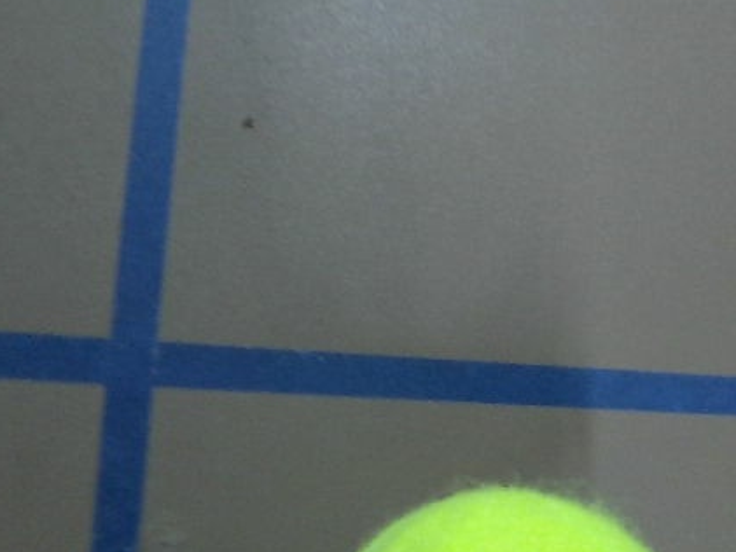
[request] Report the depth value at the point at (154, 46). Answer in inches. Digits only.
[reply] 7.5
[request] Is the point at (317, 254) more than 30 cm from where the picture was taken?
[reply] No
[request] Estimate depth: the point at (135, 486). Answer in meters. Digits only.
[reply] 0.182
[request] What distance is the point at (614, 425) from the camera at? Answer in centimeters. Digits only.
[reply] 20.0
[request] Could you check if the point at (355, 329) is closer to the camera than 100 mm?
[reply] No
